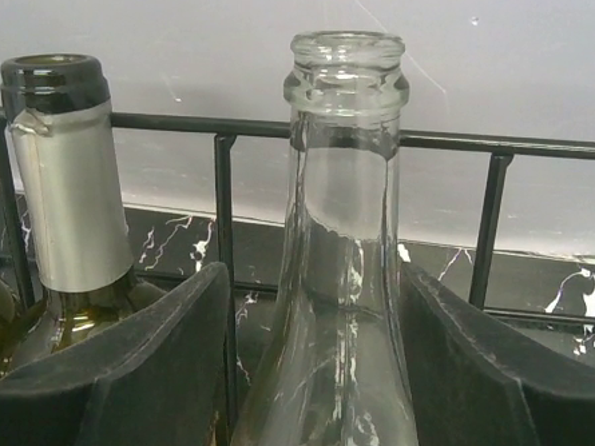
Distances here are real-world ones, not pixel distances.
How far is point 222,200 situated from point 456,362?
106 mm

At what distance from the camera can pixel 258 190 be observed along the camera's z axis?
1.158 feet

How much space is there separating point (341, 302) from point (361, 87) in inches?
2.26

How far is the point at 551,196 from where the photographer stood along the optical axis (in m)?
0.289

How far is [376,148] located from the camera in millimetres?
131

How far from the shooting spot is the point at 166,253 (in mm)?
381

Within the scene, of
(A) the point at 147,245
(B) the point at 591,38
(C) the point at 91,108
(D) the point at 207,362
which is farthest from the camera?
(A) the point at 147,245

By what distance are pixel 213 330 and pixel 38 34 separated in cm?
19.3

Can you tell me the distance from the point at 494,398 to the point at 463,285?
28.3 cm

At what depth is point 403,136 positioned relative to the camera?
0.149 meters

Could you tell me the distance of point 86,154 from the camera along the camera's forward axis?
15.4cm

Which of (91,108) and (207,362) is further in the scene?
(91,108)

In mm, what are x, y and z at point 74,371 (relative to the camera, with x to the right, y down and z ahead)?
(-32, 21, 76)

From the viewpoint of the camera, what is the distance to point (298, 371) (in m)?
0.152

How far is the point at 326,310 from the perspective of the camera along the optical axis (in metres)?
0.144

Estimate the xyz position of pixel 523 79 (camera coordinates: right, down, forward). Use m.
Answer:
(0.092, -0.059, 0.209)

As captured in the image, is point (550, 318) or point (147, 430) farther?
point (550, 318)
